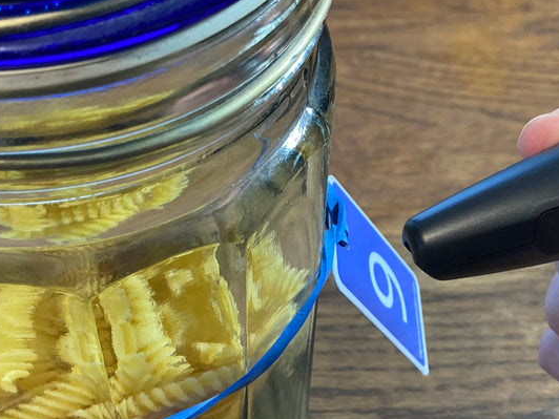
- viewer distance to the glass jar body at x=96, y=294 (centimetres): 29.3
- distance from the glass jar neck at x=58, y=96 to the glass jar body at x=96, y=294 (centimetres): 4.9
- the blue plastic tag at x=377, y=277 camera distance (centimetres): 35.2
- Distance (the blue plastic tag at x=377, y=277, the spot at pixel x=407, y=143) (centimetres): 11.2
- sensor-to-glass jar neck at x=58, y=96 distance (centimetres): 25.5
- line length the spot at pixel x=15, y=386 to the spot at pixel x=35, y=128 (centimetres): 6.5
